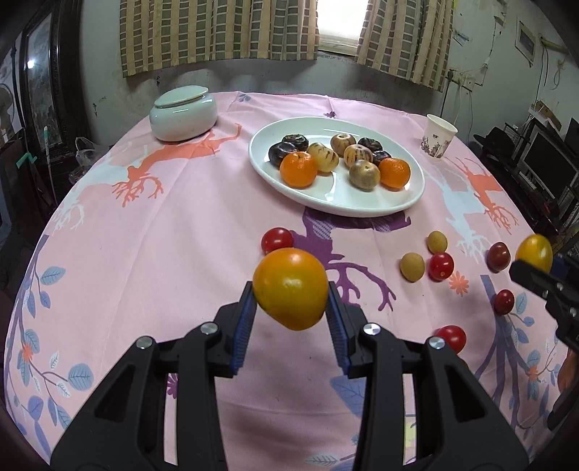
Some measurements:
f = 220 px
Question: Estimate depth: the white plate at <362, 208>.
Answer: Approx. 21.0 cm.

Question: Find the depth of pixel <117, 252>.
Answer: Approx. 18.9 cm.

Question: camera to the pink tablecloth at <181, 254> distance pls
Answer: Approx. 20.0 cm.

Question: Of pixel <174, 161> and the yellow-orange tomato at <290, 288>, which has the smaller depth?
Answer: The yellow-orange tomato at <290, 288>.

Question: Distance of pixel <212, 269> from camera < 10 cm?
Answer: No.

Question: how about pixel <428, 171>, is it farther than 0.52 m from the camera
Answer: No.

